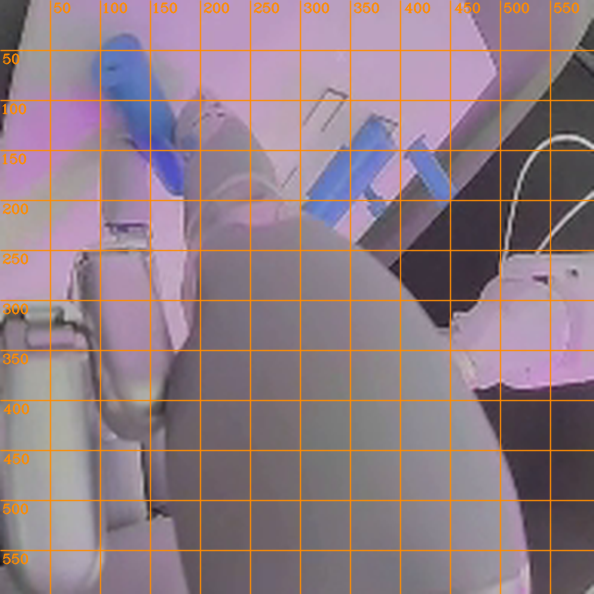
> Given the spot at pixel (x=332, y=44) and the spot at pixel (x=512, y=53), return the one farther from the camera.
spot at pixel (x=512, y=53)
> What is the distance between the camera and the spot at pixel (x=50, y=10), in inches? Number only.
3.0
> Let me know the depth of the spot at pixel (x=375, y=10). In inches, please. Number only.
6.4
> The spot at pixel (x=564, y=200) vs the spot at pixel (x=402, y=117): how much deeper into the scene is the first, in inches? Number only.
15.7
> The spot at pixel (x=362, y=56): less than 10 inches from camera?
yes
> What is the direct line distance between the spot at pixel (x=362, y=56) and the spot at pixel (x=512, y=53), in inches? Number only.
10.3
